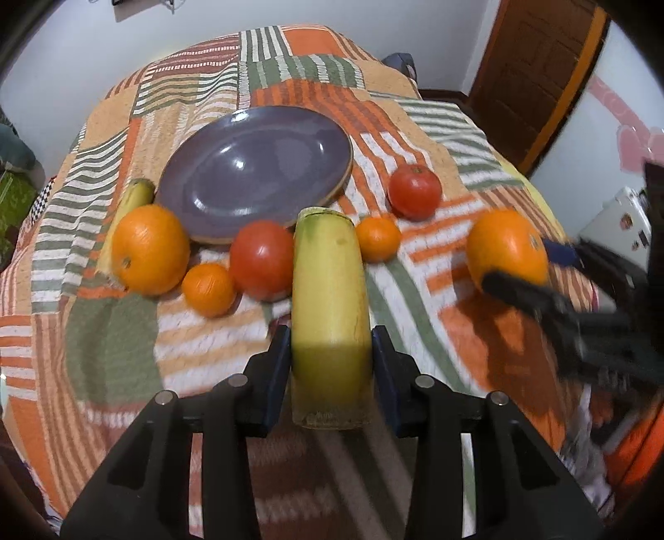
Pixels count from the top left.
please estimate depth for the point at (x=364, y=83)
Use inches.
14.4
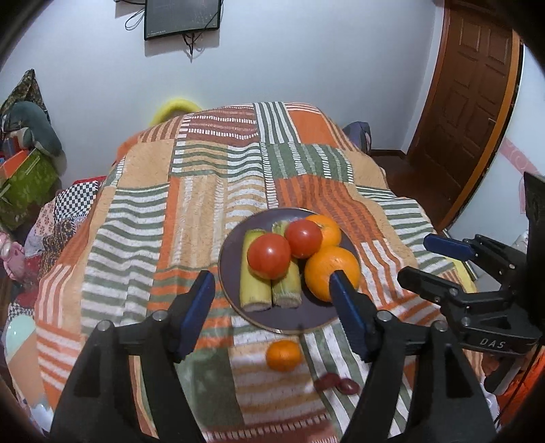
please estimate depth for the point at (x=317, y=100)
Use inches.
49.9
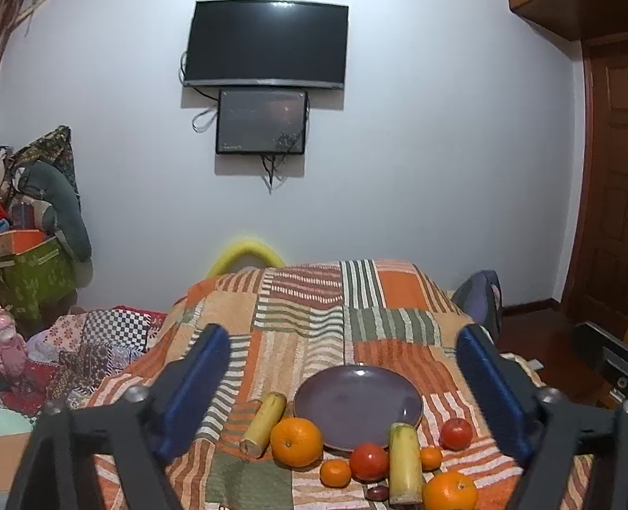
please estimate depth for the point at (x=475, y=211)
Use inches.
65.1
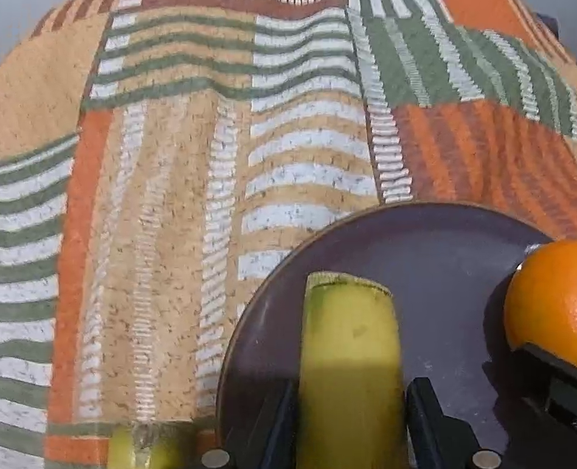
please estimate depth for the point at (x=456, y=14)
Use inches.
11.7
